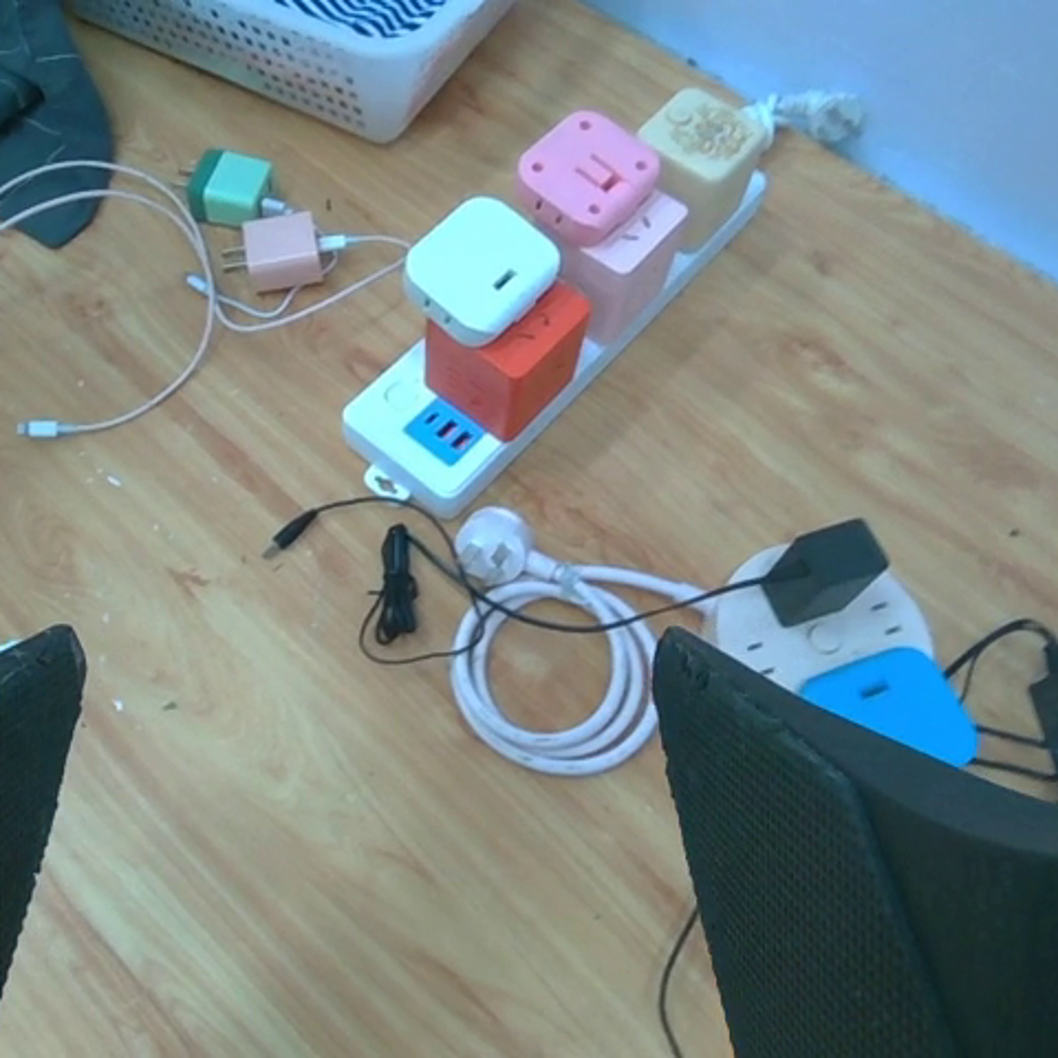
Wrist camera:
The black plug measures 5.4 cm across.
The camera depth at the black plug is 40.5 cm.
